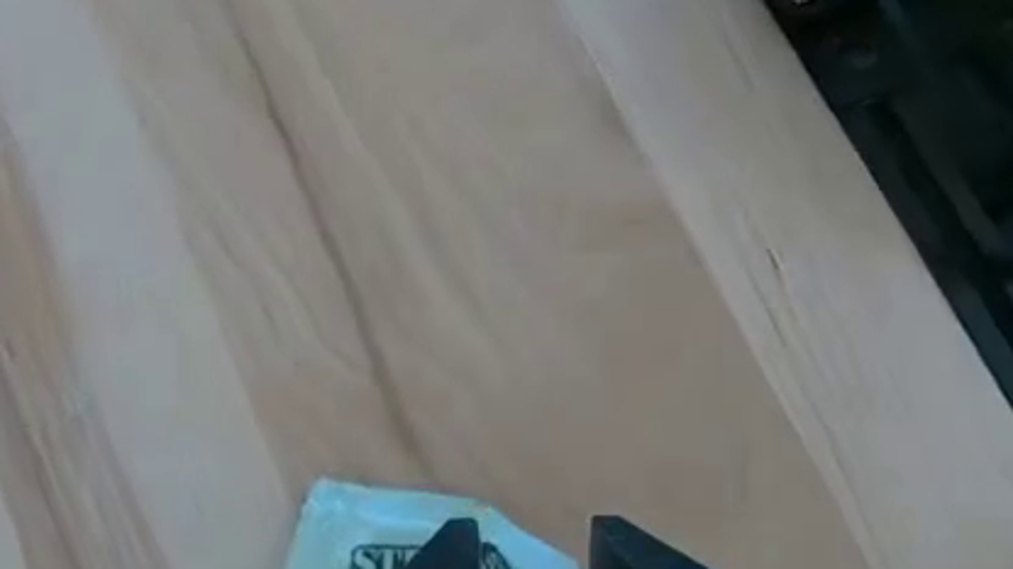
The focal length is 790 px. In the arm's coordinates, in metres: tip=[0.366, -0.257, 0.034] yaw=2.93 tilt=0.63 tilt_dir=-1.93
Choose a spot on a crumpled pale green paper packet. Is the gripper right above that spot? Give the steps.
Crumpled pale green paper packet: at (347, 538)
Spot straight below the gripper: (495, 560)
Gap right in the picture ≈ -0.026 m
Gap up in the picture ≈ 0.004 m
Picture right, in the arm's axes = (cos(yaw), sin(yaw)) = (cos(2.93), sin(2.93)) = (-0.978, 0.210)
Picture up, in the arm's axes = (-sin(yaw), cos(yaw)) = (-0.210, -0.978)
Move = gap right × picture right + gap up × picture up = -0.026 × (-0.978, 0.210) + 0.004 × (-0.210, -0.978) = (0.025, -0.009) m
Target = tip + move = (0.366, -0.257) + (0.025, -0.009) = (0.391, -0.266) m
Length of the move = √(0.025² + (-0.009)²) = 0.027 m
Lined up (within 0.02 m)? 0.027 ≥ 0.02, so no
